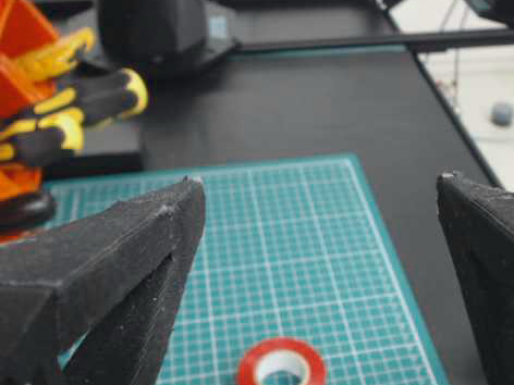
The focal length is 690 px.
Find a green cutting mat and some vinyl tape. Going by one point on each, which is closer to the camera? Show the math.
Green cutting mat: pixel (295, 233), depth ≈ 60.1 cm
Vinyl tape: pixel (281, 370), depth ≈ 48.5 cm
Compare the depths: 48.5 < 60.1
Closer to the camera: vinyl tape
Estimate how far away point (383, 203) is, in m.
0.639
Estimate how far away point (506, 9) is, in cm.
93.0
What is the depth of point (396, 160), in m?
0.694
